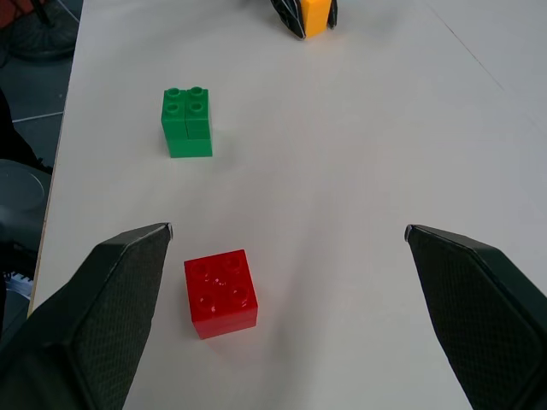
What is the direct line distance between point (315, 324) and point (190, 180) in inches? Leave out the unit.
4.9
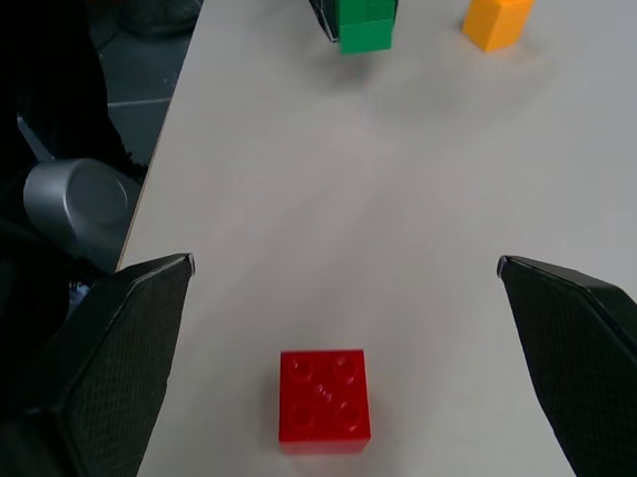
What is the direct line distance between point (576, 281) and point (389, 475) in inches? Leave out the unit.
4.9
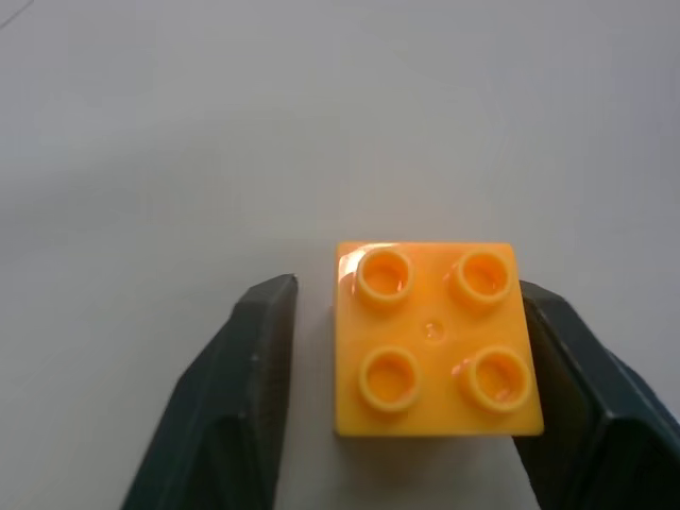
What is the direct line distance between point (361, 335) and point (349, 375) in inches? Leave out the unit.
0.3
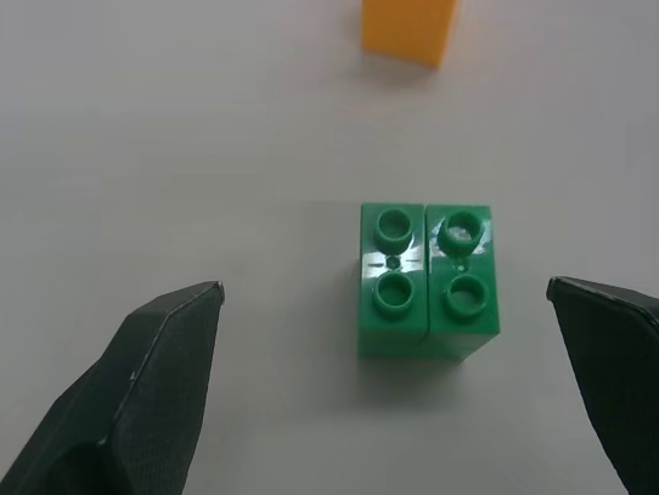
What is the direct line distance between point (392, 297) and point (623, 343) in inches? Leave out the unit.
1.8
